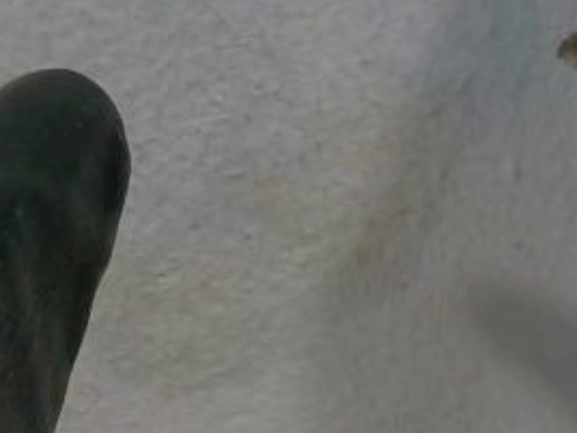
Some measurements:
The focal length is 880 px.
farther from camera: pixel x=246, y=233 or pixel x=50, y=102? Tell me briefly.
Pixel x=246, y=233 is the farther one.

Judging from the image, how far is pixel x=268, y=134 from pixel x=246, y=233? Use inches. Tell me briefly.
Roughly 0.8 inches in a straight line.

Pixel x=519, y=263 is how far from the camera? Use inches. Tell me briefly.
It's about 6.9 inches away.

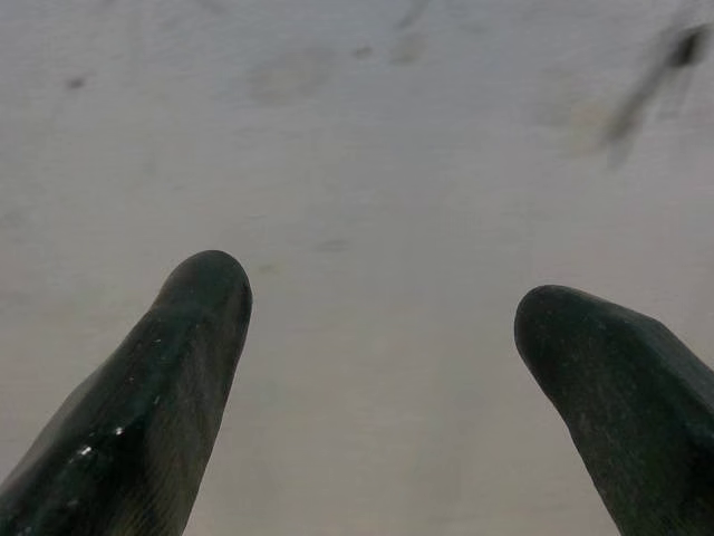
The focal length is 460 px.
farther from camera: pixel x=482, y=95 or pixel x=580, y=385? Tell me briefly.
Pixel x=482, y=95 is the farther one.

Judging from the image, how far is pixel x=482, y=95 from pixel x=613, y=355? Use inches. Tell me briefly.
Roughly 15.2 inches in a straight line.

Pixel x=613, y=355 is how far from the camera? Use inches. Tell me briefly.
It's about 2.9 inches away.

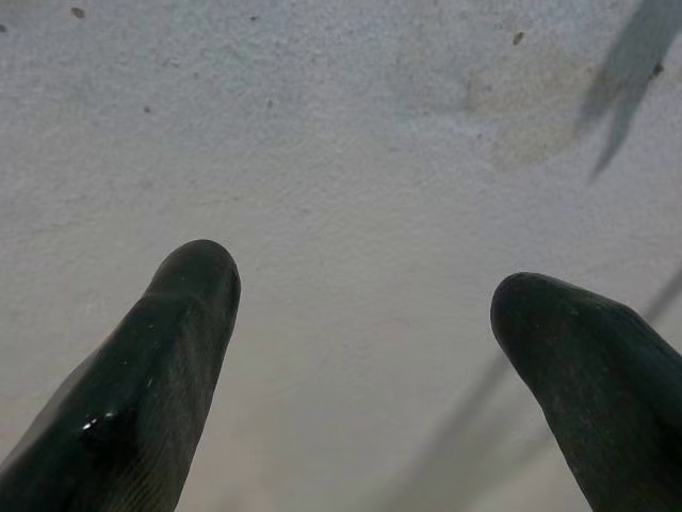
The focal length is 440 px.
farther from camera: pixel x=354, y=150 or pixel x=353, y=333? Tell me briefly.
Pixel x=353, y=333 is the farther one.

Judging from the image, how far is pixel x=354, y=150 from pixel x=353, y=333? Use inches. Tell me briefly.
Roughly 4.4 inches in a straight line.

Pixel x=611, y=255 is how far from the camera? Use inches. Tell me briefly.
It's about 9.5 inches away.

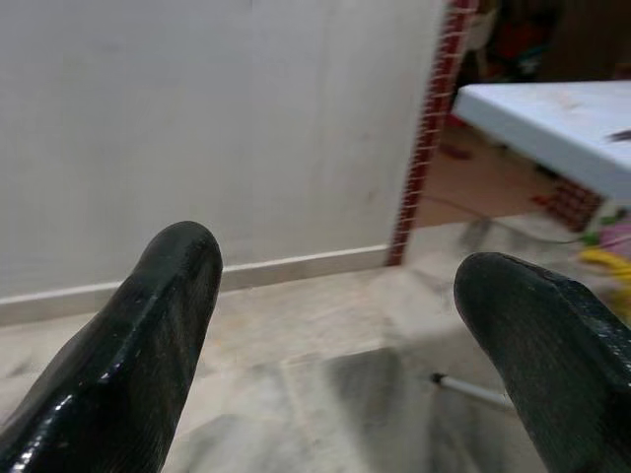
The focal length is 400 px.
farther from camera: pixel x=137, y=328 or pixel x=428, y=118? Tell me briefly.
Pixel x=428, y=118 is the farther one.

Judging from the image, how far is pixel x=428, y=118 from pixel x=137, y=328? Use inches. Tell me briefly.
Roughly 44.0 inches in a straight line.

Pixel x=245, y=91 is how far from the camera? Use inches. Tell me briefly.
It's about 36.0 inches away.

